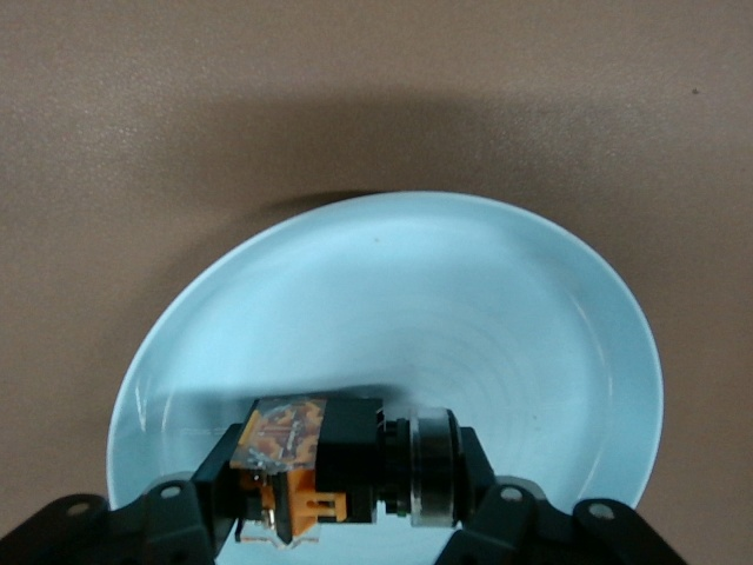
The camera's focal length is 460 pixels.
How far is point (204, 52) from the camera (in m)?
0.12
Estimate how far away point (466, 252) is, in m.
0.14
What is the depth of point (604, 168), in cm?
15.1
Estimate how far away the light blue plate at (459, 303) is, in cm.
14.5
